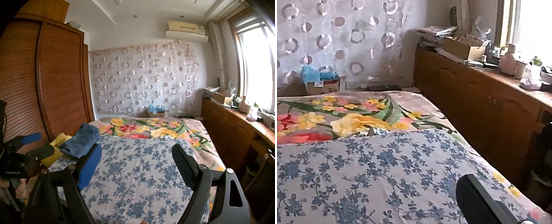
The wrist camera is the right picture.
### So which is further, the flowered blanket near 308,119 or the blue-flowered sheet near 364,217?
Probably the flowered blanket.

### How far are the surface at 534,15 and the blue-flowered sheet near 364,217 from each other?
Roughly 205.1 centimeters in a straight line.

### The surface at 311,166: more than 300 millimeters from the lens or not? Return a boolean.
True

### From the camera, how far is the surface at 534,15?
About 171.5 centimeters.

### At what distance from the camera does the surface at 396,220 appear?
Approximately 36.9 centimeters.

